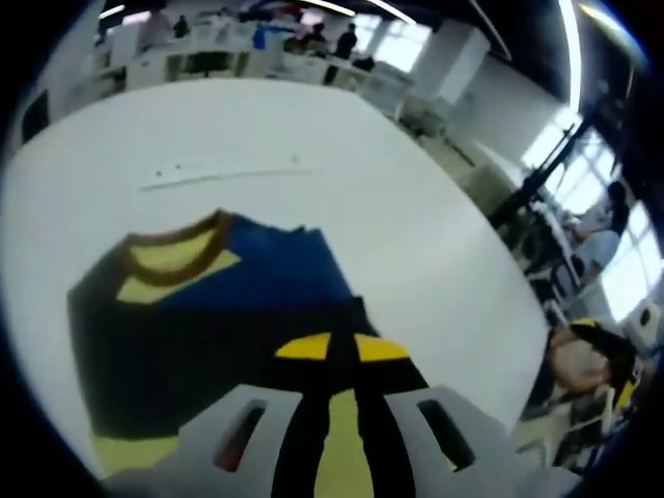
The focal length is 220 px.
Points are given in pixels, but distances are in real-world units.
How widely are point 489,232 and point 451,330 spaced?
14.27 inches

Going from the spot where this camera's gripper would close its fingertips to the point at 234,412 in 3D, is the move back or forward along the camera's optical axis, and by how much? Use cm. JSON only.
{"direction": "back", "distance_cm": 7.8}

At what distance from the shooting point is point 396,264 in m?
0.297

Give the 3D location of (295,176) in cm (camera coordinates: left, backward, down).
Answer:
(7.1, -33.1, -10.4)

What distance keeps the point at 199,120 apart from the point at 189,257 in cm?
34.6

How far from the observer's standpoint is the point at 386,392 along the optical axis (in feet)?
0.208

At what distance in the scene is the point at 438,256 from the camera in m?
0.342

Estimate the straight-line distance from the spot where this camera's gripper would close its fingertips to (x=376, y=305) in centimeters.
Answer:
13.1

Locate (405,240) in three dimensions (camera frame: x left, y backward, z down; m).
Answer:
(-0.101, -0.335, -0.005)

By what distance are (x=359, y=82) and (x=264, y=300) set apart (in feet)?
7.145

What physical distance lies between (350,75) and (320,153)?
217.4 cm

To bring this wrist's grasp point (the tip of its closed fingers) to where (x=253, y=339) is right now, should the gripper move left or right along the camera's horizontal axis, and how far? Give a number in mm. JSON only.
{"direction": "left", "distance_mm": 74}

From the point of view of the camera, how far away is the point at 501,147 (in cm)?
322.3

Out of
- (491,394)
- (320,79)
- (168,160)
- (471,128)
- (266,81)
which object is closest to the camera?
(491,394)

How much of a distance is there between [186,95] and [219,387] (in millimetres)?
685

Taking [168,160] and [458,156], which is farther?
[458,156]

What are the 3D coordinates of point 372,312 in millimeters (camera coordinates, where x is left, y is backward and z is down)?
(-37, -239, 78)

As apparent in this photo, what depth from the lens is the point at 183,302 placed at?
0.538 ft

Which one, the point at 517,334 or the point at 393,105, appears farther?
the point at 393,105

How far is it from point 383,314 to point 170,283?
0.233 meters

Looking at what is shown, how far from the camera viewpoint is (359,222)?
12.62 inches

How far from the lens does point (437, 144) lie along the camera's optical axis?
3.480 m

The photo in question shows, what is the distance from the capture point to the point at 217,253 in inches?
8.14

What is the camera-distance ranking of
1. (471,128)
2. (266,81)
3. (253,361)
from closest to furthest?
1. (253,361)
2. (266,81)
3. (471,128)

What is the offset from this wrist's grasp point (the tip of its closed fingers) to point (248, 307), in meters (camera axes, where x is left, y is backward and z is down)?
(0.083, -0.063, 0.010)

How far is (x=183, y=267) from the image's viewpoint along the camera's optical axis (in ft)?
0.600
